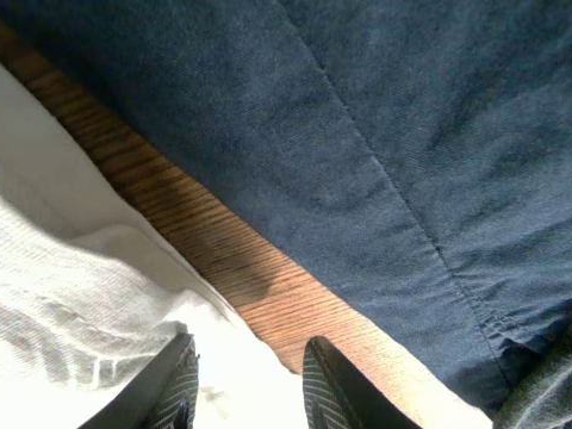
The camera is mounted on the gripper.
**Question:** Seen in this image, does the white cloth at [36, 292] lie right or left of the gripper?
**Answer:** Left

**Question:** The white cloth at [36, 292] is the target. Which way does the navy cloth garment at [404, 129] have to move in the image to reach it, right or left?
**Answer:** Left

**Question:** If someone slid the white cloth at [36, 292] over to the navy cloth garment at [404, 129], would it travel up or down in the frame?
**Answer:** Up

